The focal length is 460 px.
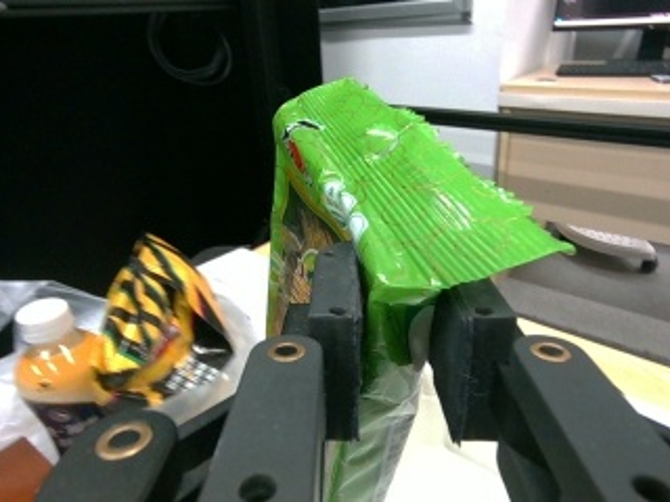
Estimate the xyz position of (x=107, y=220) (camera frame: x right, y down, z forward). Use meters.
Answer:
(-0.680, -0.091, 1.384)

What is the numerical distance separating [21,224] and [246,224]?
2.354 ft

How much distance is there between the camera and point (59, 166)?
1247 mm

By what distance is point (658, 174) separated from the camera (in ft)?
3.870

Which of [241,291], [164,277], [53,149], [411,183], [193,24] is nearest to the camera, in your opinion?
[411,183]

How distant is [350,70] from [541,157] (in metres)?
0.717

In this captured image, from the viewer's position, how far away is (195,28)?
144.0 centimetres

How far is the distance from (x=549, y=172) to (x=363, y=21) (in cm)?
78.1

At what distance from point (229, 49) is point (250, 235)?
0.663 meters

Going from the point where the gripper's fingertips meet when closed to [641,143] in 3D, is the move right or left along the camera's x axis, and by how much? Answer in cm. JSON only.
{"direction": "right", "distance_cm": 62.1}

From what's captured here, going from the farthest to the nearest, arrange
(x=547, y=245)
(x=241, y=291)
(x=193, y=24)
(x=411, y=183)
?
1. (x=193, y=24)
2. (x=241, y=291)
3. (x=411, y=183)
4. (x=547, y=245)

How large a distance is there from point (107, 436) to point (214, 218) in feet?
5.402

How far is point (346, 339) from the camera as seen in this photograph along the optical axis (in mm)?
75

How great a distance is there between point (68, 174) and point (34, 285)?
1022mm

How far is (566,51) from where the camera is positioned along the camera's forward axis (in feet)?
5.466

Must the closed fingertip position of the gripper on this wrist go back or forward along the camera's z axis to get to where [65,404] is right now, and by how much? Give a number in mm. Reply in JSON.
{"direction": "forward", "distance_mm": 196}

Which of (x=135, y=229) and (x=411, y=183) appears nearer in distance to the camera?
(x=411, y=183)

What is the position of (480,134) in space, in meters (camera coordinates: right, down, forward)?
(0.464, -0.370, 1.430)

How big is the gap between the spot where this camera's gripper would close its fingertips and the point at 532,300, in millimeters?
1623

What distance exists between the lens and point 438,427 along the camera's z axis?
368 mm

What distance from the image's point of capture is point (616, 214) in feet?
4.232

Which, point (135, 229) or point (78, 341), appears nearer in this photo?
point (78, 341)

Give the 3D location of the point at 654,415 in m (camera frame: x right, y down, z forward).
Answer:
(0.294, 0.152, 0.406)

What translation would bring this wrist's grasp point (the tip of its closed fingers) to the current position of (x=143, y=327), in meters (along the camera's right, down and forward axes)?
(-0.119, 0.036, 0.145)

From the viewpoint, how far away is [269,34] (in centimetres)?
145.4

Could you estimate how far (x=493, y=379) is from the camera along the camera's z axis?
7.7 cm
